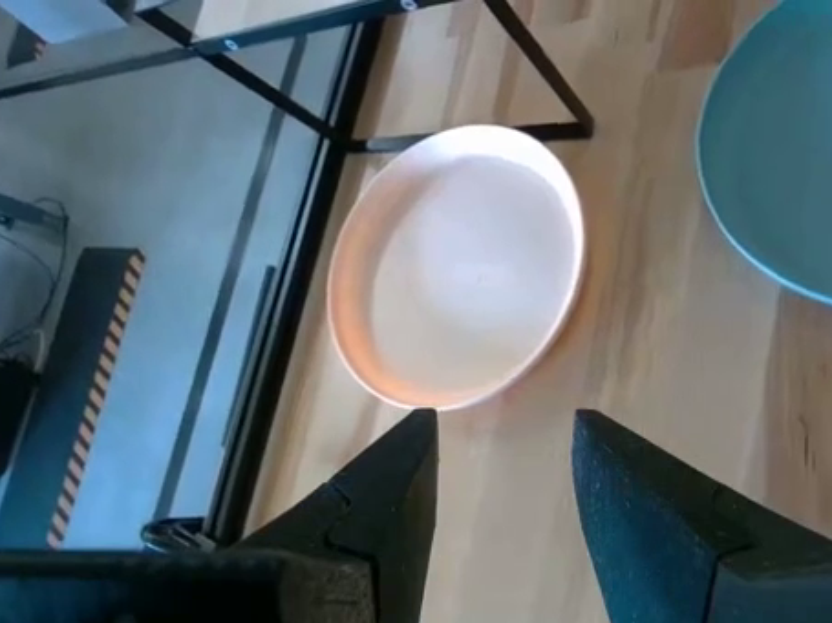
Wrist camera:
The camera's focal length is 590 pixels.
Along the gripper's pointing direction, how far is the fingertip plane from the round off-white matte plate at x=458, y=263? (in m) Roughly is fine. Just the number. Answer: 0.29
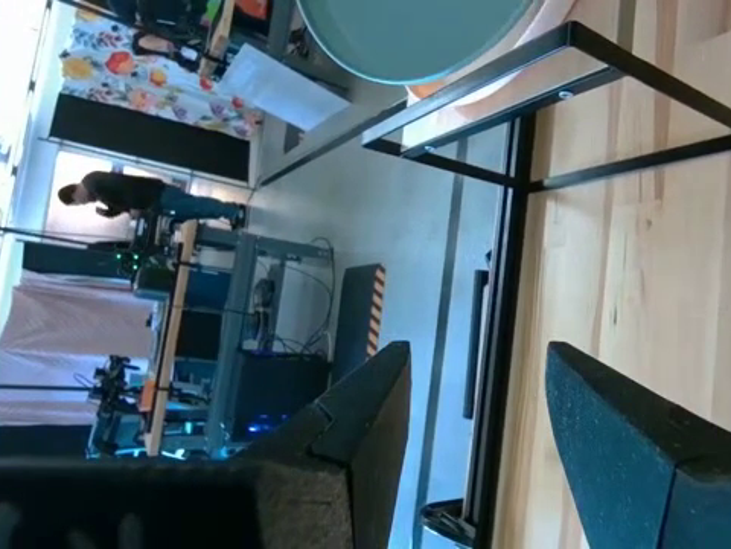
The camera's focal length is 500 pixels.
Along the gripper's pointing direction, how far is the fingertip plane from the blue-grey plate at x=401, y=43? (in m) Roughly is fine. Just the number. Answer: 0.23
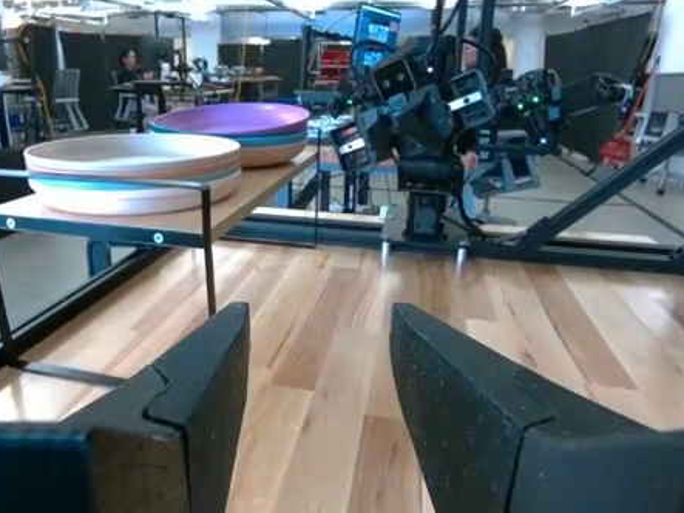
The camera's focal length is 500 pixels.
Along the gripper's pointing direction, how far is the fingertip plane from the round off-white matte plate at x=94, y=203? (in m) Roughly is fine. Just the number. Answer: 0.26
